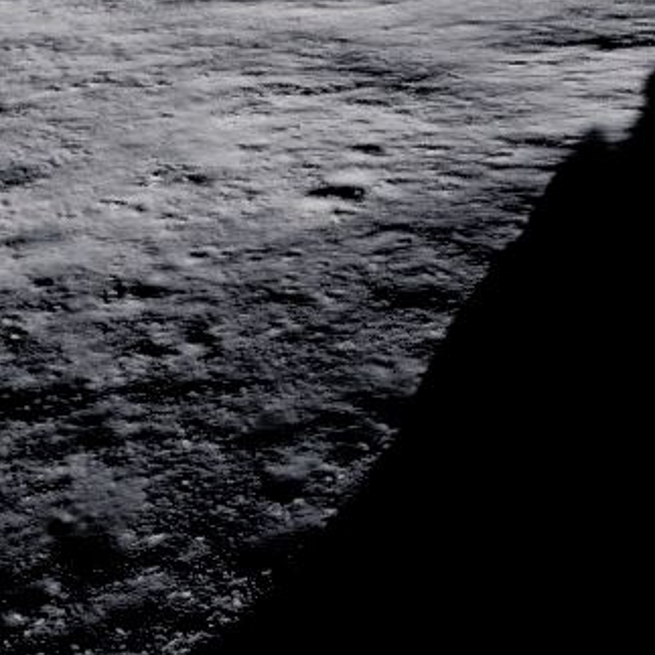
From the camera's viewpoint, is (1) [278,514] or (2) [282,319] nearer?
(1) [278,514]

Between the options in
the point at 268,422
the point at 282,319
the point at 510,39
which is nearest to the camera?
the point at 268,422

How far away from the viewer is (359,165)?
18.1 meters

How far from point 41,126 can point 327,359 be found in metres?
19.6

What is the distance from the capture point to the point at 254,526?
25.8 ft

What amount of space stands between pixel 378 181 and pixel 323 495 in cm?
1086

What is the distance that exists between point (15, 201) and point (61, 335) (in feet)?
27.0

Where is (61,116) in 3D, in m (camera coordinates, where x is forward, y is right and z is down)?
(25.91, -9.99, -8.15)

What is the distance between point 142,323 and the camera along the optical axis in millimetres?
13140

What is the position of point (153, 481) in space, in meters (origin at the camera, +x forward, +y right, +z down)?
(9.09, -2.21, 1.98)

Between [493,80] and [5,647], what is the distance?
2201 cm

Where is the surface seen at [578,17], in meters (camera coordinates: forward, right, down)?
(28.94, 12.13, -15.01)

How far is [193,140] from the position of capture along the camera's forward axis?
71.6 feet

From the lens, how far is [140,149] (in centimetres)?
2185

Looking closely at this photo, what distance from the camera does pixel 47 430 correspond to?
10892mm

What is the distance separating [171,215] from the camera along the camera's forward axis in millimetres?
17269

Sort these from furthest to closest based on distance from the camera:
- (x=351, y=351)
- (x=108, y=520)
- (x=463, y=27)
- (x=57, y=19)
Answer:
(x=57, y=19) → (x=463, y=27) → (x=351, y=351) → (x=108, y=520)

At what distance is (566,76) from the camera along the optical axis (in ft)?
72.5

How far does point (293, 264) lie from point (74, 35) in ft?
107

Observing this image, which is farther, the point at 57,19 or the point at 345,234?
the point at 57,19

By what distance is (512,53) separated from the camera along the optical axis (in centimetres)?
2539

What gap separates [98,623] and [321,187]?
40.0 ft

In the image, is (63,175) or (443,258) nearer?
(443,258)
